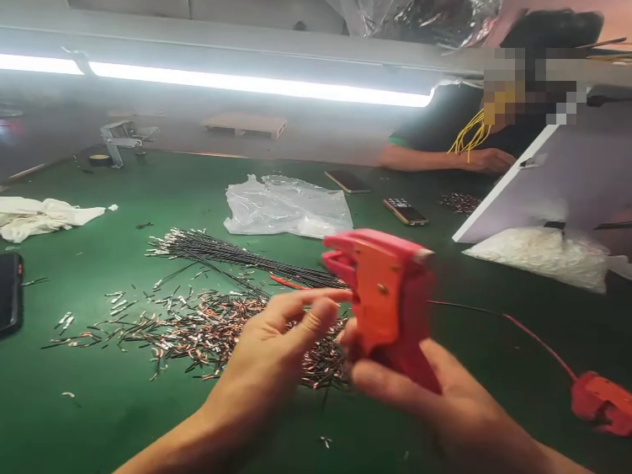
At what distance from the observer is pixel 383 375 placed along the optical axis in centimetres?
14.6

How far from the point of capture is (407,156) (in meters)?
0.818

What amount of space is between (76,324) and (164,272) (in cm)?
12.0

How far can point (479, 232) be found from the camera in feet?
1.766

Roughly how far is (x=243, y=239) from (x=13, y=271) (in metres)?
0.310

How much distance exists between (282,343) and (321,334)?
2.7 centimetres

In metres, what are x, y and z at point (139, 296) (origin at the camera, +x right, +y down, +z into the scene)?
(-0.232, 0.104, 0.339)

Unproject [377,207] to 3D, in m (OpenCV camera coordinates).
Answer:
(0.147, -0.097, 0.656)

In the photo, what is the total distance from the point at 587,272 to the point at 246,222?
1.842 ft

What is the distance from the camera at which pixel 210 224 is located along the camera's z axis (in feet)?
1.632

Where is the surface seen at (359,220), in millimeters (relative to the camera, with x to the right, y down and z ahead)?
(93, -47, 581)

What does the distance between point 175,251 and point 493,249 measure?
541 mm

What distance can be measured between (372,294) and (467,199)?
72.2 cm

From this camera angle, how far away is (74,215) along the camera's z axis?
0.448 m

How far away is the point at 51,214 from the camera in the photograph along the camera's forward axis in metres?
0.418

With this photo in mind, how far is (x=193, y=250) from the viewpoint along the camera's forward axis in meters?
0.422

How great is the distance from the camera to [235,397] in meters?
0.147

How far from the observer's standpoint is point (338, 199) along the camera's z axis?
2.078 ft
